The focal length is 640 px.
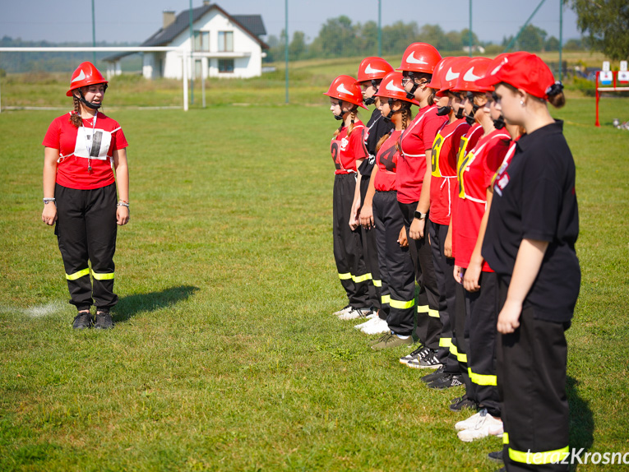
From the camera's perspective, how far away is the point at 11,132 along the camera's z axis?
76.4 feet

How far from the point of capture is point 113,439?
4.12 m

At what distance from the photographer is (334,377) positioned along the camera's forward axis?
5.05 meters

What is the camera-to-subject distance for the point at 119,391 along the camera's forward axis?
15.8 feet

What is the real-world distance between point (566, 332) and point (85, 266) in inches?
183

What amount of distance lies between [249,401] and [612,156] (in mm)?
15266

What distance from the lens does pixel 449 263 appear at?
464cm

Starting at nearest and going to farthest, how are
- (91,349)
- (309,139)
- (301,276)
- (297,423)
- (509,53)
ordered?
(509,53)
(297,423)
(91,349)
(301,276)
(309,139)

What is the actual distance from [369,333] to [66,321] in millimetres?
3040

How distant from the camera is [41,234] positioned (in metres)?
10.00

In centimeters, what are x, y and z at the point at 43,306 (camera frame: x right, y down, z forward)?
(-292, 76, 690)

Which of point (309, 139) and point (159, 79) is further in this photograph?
point (159, 79)

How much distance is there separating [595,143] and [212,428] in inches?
724

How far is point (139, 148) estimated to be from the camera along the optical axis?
799 inches

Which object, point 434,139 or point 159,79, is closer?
point 434,139

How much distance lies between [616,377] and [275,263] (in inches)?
186

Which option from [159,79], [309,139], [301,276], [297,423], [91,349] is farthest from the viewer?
[159,79]

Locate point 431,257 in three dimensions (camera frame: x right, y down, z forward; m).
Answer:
(0.93, 0.17, 5.13)

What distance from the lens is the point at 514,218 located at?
308cm

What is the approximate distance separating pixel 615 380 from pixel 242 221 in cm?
724

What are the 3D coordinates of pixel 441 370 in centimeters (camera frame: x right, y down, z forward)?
(100, 106, 506)

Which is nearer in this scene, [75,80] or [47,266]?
[75,80]

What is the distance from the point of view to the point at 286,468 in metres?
3.74
